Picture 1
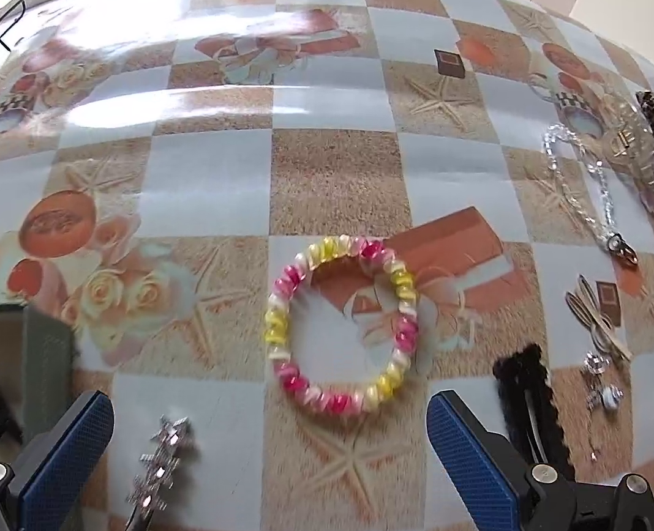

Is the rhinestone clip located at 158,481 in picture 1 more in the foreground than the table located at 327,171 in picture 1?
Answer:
yes
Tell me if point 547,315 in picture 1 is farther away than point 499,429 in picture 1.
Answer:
yes
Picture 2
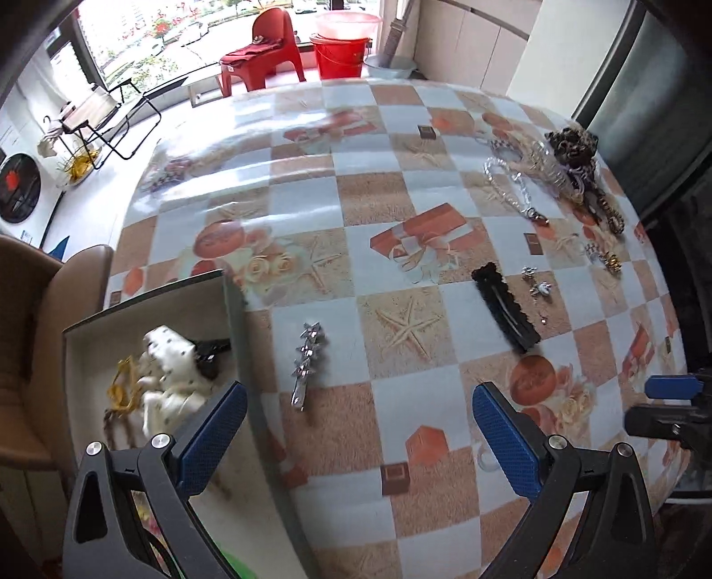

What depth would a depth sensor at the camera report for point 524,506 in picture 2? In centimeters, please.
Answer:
Its depth is about 15.2 centimeters.
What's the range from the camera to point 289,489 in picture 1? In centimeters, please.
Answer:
I'd say 12.7 centimeters.
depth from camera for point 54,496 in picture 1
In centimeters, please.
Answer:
5.7 centimeters or so.
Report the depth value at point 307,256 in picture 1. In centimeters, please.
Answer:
Roughly 16.1 centimeters from the viewpoint.
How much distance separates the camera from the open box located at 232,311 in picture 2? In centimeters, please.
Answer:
Estimated at 17.1 centimeters.
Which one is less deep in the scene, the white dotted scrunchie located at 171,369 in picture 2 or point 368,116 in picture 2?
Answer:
Pretty sure it's the white dotted scrunchie located at 171,369 in picture 2.
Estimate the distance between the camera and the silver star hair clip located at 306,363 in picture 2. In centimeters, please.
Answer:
Its depth is about 18.3 centimeters.
